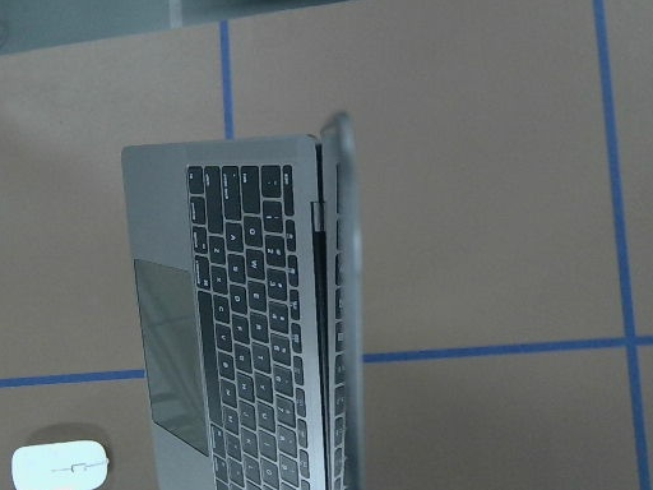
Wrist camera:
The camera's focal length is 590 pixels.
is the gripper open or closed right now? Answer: can't tell, no gripper in view
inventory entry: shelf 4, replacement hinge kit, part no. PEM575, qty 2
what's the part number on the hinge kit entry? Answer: PEM575
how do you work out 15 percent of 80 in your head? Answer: take 10 percent, which is 8, then add half of that, 4, to get 12.
What depth would a depth sensor at the camera report for the mouse seen at (60, 468)? I need it in centimetres. Answer: 55.9 centimeters.
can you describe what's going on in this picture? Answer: an open silver laptop with black keys sits sideways on a tan surface, with its screen seen nearly edge-on. blue lines cross the surface like a grid, and a small white rounded object, probably a mouse, is in the bottom left corner.
